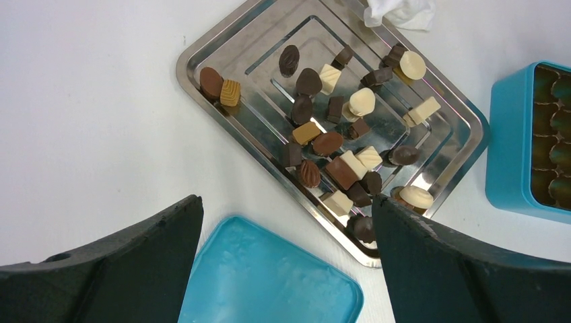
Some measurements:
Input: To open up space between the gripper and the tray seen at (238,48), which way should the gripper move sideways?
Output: Right
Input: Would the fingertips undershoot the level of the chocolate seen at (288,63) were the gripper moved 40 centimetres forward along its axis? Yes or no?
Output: No
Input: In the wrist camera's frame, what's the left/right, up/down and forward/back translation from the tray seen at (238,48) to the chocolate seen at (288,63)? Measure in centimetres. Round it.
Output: Right: 6 centimetres, down: 2 centimetres, back: 0 centimetres
